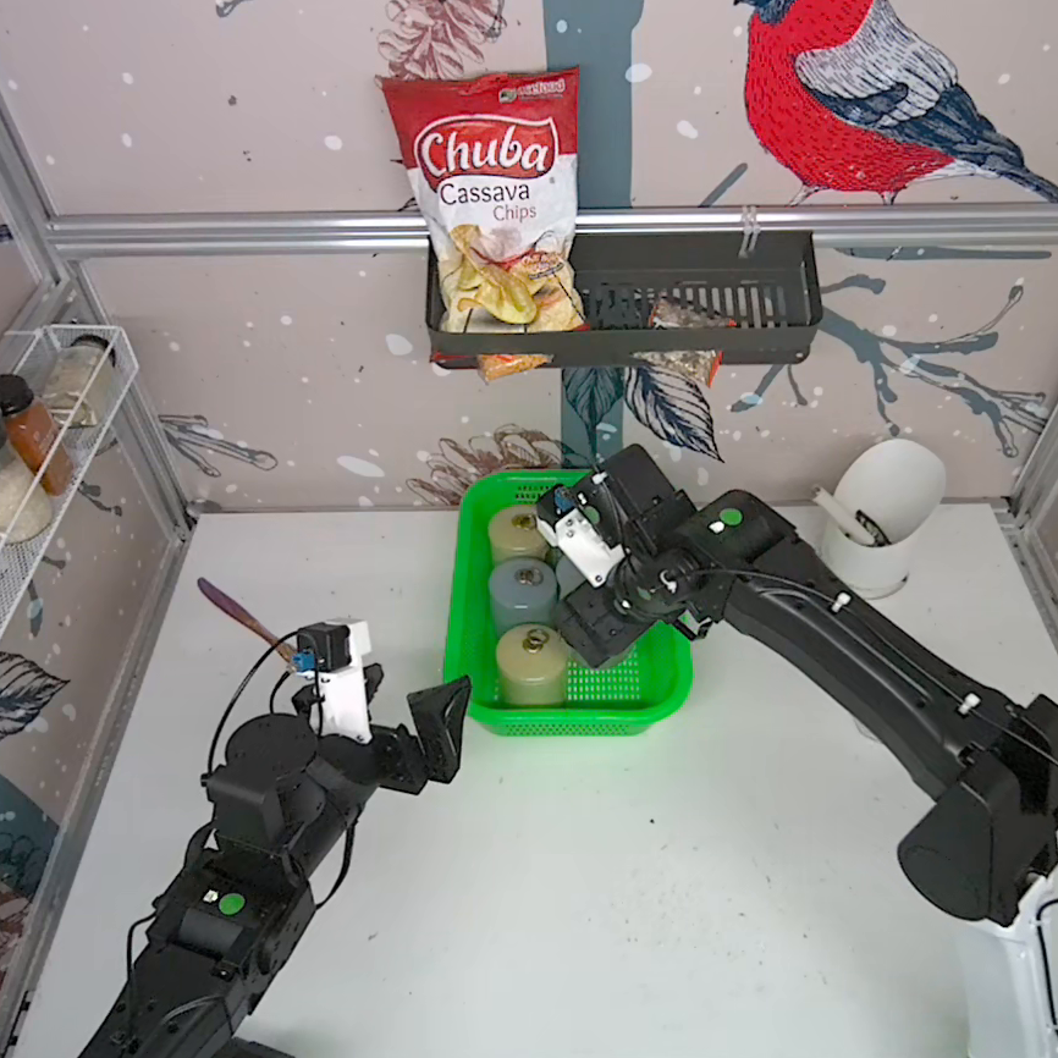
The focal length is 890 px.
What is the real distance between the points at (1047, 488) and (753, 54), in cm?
71.9
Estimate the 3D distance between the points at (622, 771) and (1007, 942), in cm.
46.5
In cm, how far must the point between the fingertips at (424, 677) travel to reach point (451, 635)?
21.9
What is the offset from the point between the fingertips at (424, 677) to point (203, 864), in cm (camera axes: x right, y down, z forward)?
-12.3, 10.7, -16.6
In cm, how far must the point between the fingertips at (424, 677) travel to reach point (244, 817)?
23.5
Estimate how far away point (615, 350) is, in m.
0.913
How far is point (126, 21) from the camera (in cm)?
81.0
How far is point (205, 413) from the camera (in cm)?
115.9
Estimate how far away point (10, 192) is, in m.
0.888
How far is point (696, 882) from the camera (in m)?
0.893
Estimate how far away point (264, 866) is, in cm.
57.9
